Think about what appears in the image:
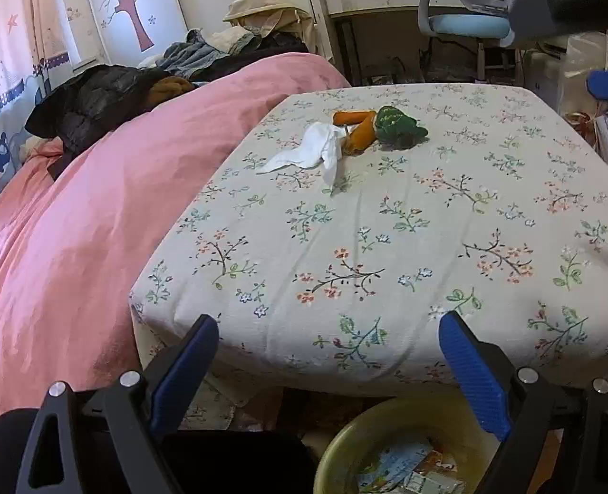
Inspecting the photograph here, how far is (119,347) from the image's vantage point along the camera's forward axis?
0.228m

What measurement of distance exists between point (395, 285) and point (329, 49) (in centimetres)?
117.6

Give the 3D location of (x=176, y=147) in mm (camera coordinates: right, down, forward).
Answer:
(-191, -144, 385)

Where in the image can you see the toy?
(379, 129)

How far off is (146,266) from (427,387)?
264 millimetres

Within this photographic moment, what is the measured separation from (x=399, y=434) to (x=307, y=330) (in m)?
0.333

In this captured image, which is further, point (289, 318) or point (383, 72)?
point (383, 72)

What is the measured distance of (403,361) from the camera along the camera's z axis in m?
0.153

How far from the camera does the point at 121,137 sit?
1.830ft

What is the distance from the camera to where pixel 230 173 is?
35.1 cm

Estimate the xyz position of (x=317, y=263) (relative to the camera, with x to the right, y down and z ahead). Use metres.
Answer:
(0.009, 0.012, 0.210)

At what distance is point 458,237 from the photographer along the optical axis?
0.632 feet

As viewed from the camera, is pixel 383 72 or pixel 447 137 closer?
pixel 447 137

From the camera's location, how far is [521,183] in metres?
0.214

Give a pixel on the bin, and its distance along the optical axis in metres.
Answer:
(334, 480), 0.260 metres

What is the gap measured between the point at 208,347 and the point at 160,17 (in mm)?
1640

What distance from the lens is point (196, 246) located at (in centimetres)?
25.7

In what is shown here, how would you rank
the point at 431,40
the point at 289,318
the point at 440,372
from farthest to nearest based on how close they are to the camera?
the point at 431,40, the point at 289,318, the point at 440,372

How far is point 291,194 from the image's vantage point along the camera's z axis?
28.6 centimetres

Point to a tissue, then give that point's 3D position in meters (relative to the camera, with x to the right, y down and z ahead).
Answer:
(311, 151), at (0.008, -0.111, 0.328)
